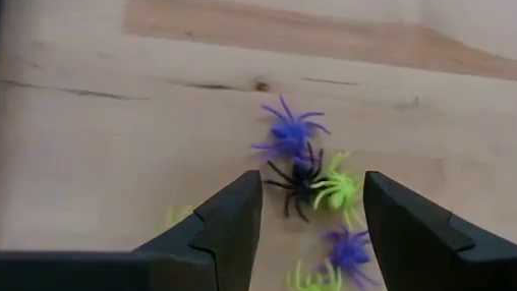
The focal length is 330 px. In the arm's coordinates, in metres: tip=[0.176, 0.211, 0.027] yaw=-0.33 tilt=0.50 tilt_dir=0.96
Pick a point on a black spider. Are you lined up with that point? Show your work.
Black spider: pixel (300, 192)
Going straight down, the gripper lands at: (295, 184)
Error right in the picture ≈ 0.003 m
Error up in the picture ≈ -0.004 m
Picture right, in the arm's axes = (cos(yaw), sin(yaw)) = (cos(-0.33), sin(-0.33)) = (0.946, -0.324)
Picture up, in the arm's axes = (-sin(yaw), cos(yaw)) = (0.324, 0.946)
Move = error right · picture right + error up · picture up = 0.003 · (0.946, -0.324) + (-0.004) · (0.324, 0.946) = (0.002, -0.005) m
Target = tip + move = (0.176, 0.211) + (0.002, -0.005) = (0.178, 0.206) m
Length of the move = √(0.002² + (-0.005)²) = 0.005 m
Lined up (within 0.02 m)? 0.005 < 0.02, so yes
